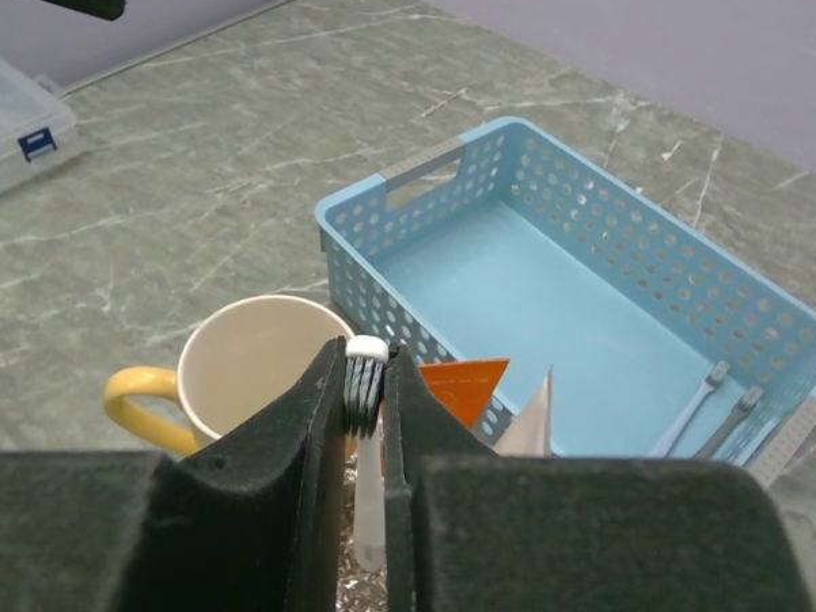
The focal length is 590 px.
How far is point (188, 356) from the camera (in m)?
0.257
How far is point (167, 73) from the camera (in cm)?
63.0
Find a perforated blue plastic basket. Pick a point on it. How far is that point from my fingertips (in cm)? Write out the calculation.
Where the fingertips would meet: at (368, 357), depth ~ 14.9 cm
Perforated blue plastic basket: at (530, 266), depth ~ 48.6 cm
Ahead = object depth - fingertip depth = 48.6 - 14.9 = 33.7 cm
Right of the fingertips ~ 12.1 cm
Down from the fingertips ~ -3.3 cm
Total distance = sqrt(ahead**2 + right**2 + down**2) = sqrt(33.7**2 + 12.1**2 + (-3.3)**2) = 36.0 cm
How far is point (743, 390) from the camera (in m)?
0.423
